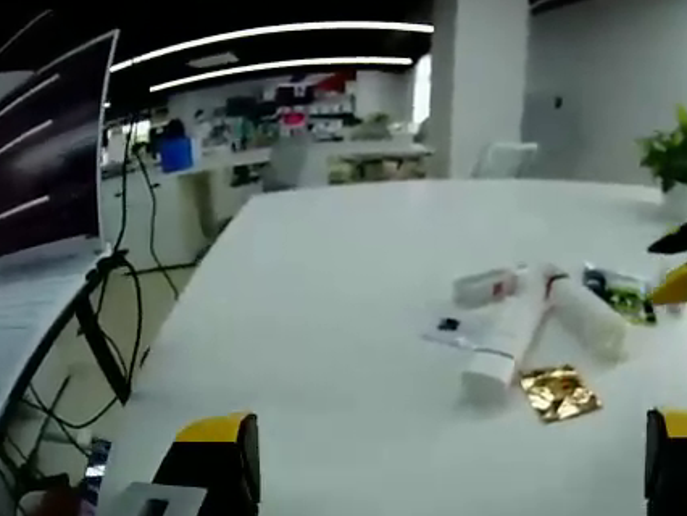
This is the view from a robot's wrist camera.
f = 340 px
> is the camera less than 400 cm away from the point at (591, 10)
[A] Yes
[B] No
A
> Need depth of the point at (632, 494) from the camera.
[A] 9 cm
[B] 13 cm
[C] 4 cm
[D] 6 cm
B
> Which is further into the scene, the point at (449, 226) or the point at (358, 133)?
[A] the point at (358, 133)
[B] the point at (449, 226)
A
